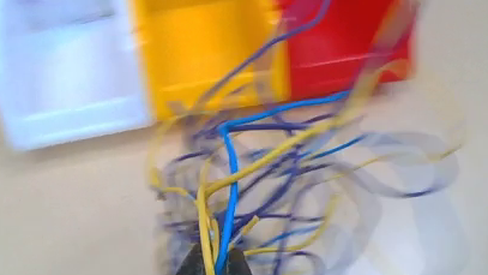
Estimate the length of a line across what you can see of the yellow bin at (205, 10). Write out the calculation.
Real span ≈ 12.1 cm
Edge pixels: (136, 33), (273, 0)
Apparent span = √((273 - 136)² + (33 - 0)²) = 141 px
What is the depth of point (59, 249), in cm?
38.3
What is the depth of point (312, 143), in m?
0.429
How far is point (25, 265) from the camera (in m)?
0.376
